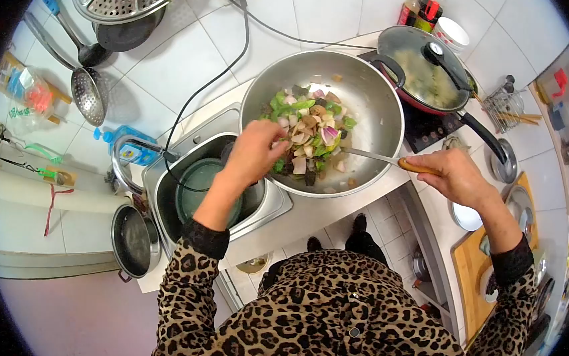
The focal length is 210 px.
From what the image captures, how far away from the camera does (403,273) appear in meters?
1.139

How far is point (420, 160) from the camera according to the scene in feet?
0.908

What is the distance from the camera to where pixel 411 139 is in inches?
19.63

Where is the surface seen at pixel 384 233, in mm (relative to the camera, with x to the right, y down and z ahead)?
(679, 381, 1238)

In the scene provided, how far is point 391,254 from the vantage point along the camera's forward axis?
3.859 feet

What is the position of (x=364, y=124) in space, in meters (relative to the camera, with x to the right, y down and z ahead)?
(0.202, -0.136, 0.477)

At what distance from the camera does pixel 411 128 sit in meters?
0.496

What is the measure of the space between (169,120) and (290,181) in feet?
1.782

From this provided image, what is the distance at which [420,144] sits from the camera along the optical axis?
1.567 ft

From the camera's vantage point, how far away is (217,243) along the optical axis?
0.298 meters

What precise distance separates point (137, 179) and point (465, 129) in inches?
51.06

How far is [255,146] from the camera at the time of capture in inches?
12.33

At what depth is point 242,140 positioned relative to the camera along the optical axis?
0.327 meters

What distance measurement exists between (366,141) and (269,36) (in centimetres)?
43.2

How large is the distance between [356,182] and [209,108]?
0.559 meters

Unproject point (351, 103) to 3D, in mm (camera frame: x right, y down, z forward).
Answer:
(178, -199, 497)
